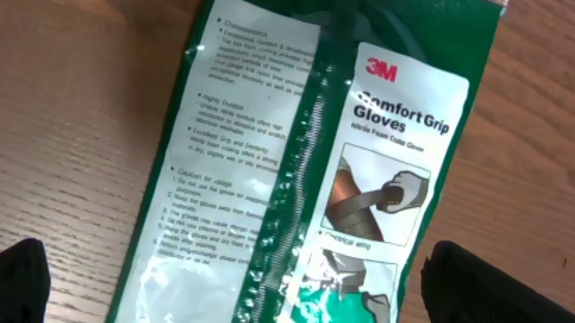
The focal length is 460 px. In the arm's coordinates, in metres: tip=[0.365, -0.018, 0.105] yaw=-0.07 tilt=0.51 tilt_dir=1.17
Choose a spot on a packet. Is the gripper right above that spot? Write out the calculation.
Packet: pixel (343, 34)
Where the gripper would land: (187, 188)
Error right in the image ≈ 0.070 m
Error up in the image ≈ 0.070 m
Image right, in the arm's axes = (cos(yaw), sin(yaw)) = (cos(-0.07), sin(-0.07)) = (0.998, -0.070)
Image up, in the arm's axes = (-sin(yaw), cos(yaw)) = (0.070, 0.998)
Move = error right · image right + error up · image up = 0.070 · (0.998, -0.070) + 0.070 · (0.070, 0.998) = (0.075, 0.065) m
Target = tip + move = (0.365, -0.018) + (0.075, 0.065) = (0.440, 0.047) m
Distance to move = √(0.075² + 0.065²) = 0.099 m
Lined up (within 0.02 m)? 0.099 ≥ 0.02, so no
